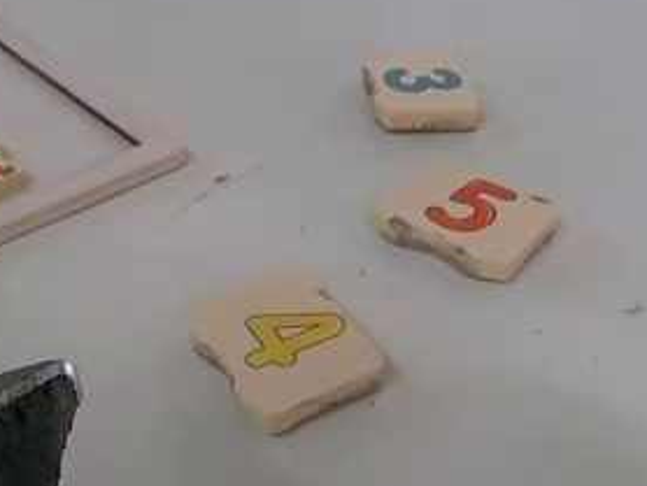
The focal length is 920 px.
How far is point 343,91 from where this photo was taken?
0.254 m

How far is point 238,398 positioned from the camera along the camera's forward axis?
0.160 meters

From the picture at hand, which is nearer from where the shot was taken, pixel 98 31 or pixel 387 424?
pixel 387 424

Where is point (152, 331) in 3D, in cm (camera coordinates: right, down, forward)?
(-3.4, 1.8, 17.8)

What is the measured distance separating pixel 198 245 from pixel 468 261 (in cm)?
5.8

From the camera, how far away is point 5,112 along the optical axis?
0.245 m

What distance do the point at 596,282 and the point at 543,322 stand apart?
1.8cm

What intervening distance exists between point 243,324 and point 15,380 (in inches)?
3.35

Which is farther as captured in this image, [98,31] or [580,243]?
[98,31]

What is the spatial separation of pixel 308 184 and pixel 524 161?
0.054 metres

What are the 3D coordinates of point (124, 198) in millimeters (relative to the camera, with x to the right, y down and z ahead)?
(-47, -10, 214)

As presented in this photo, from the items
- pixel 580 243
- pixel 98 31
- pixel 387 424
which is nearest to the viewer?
pixel 387 424

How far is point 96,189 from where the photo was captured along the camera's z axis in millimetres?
215

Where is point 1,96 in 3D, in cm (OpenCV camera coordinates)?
(-8.9, -4.0, 25.2)

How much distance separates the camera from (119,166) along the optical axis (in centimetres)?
22.3

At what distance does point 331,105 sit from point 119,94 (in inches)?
2.30

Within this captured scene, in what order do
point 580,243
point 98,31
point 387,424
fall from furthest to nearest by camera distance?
1. point 98,31
2. point 580,243
3. point 387,424

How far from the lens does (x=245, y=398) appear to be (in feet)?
0.515

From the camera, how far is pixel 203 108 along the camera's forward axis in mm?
247

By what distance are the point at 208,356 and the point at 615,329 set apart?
79 millimetres

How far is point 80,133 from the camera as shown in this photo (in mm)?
236

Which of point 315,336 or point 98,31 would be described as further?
point 98,31

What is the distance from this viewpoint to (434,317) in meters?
0.180
